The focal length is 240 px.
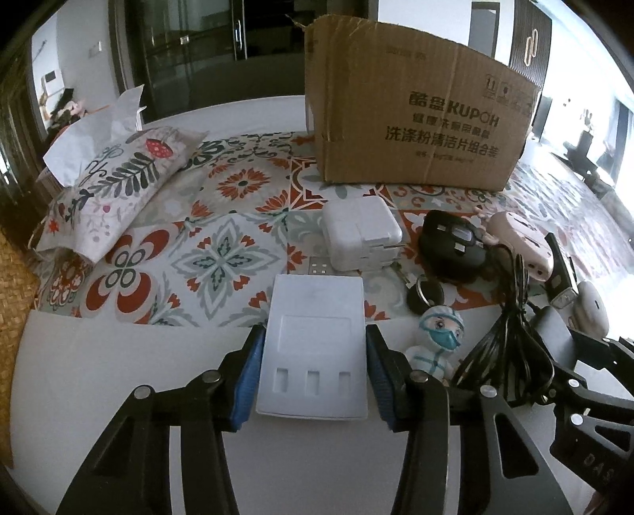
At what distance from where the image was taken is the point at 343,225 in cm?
14.2

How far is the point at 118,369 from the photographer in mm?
108

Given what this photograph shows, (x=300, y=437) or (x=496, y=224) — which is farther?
(x=496, y=224)

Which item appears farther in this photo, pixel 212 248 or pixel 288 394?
pixel 212 248

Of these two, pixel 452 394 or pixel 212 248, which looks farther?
pixel 212 248

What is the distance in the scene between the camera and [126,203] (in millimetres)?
166

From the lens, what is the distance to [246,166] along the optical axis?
0.24 metres

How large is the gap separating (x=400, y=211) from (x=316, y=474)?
197mm

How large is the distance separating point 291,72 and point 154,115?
1332 mm

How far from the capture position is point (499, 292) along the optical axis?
0.14 meters

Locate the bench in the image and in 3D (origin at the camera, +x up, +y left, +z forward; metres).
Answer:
(118, 372), at (-0.065, 0.124, 0.106)

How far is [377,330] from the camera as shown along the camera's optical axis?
10.8 centimetres

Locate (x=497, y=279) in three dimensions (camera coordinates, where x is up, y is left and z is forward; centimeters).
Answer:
(-0.8, -14.2, 15.0)

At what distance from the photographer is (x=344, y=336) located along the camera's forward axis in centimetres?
11.1

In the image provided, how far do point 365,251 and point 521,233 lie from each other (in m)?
0.12

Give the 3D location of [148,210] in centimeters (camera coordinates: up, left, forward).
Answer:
(6.0, 17.0, 20.3)

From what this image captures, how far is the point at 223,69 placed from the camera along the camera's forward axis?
1.529ft

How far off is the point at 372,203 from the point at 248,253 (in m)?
0.09
